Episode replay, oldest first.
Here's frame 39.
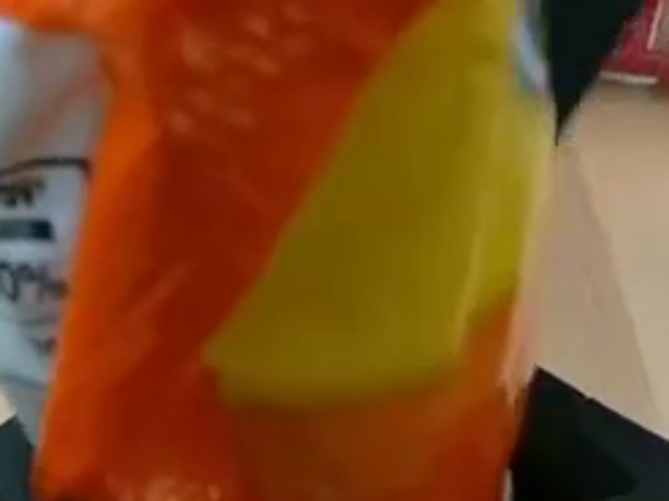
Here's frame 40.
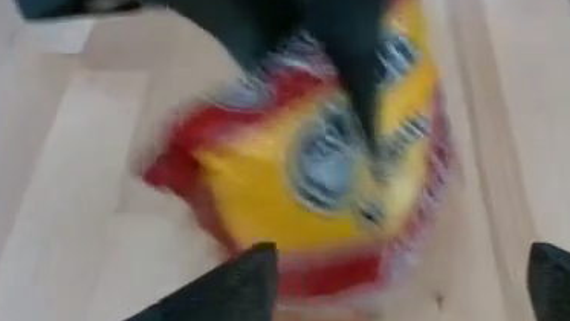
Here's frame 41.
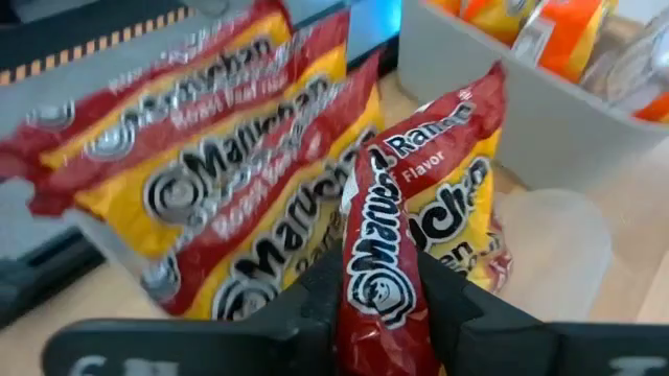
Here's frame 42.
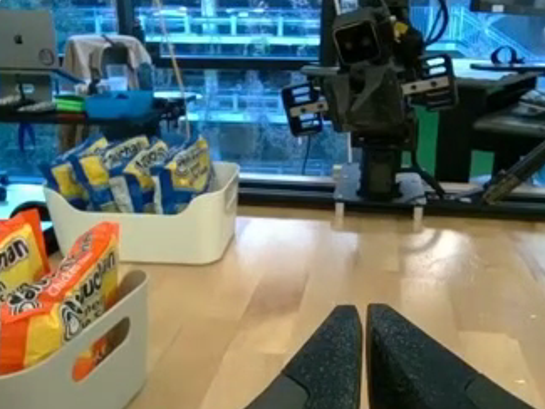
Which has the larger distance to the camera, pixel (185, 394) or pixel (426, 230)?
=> pixel (426, 230)
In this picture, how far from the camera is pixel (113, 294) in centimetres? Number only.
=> 36.1
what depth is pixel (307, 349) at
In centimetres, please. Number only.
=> 8.2
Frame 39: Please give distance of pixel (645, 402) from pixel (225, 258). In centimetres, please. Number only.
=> 25.7
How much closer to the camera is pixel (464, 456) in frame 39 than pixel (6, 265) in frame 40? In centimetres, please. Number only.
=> 18.5
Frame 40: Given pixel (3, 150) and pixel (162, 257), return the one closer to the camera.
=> pixel (162, 257)
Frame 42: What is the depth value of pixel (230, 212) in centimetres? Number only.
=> 64.0
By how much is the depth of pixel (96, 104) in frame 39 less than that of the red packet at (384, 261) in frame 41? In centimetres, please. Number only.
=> 2.4
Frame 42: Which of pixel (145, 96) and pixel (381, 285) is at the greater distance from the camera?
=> pixel (145, 96)
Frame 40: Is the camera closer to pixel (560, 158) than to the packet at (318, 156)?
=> no
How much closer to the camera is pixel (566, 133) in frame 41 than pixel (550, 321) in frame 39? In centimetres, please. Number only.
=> 11.5
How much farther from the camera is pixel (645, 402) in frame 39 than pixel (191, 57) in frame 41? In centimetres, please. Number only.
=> 14.6
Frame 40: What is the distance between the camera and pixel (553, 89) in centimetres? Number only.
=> 28.7
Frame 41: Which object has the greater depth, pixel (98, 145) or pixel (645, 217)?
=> pixel (645, 217)
